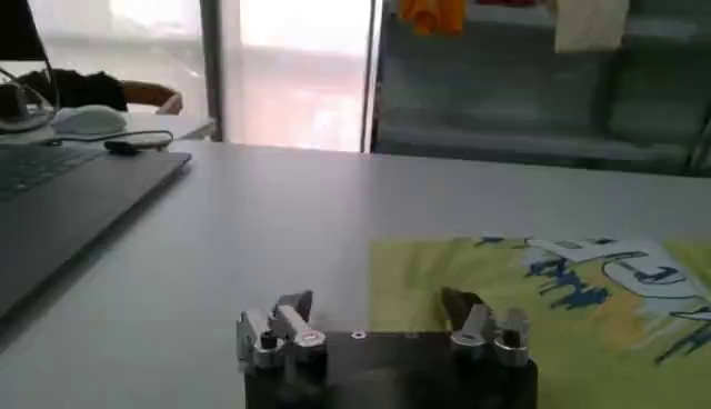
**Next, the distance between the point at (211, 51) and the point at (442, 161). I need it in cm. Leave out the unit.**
141.5

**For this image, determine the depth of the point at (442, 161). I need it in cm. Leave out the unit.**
60.5

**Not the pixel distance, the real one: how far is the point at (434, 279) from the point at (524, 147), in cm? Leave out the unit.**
103.0

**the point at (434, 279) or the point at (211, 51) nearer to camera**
point at (434, 279)

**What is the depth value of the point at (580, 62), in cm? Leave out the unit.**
141.0

